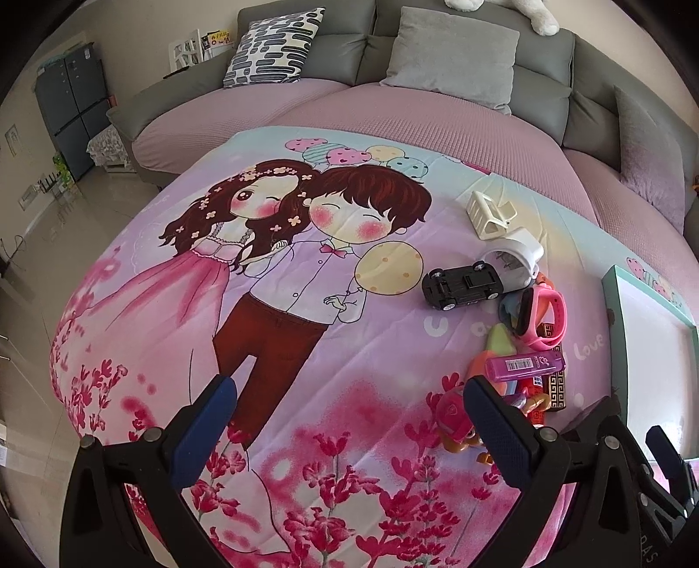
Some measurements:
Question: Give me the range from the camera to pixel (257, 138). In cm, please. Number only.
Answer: 40.5

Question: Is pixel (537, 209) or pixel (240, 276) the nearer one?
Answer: pixel (240, 276)

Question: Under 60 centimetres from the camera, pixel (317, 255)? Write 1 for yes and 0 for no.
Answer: 1

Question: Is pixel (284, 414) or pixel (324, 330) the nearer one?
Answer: pixel (284, 414)

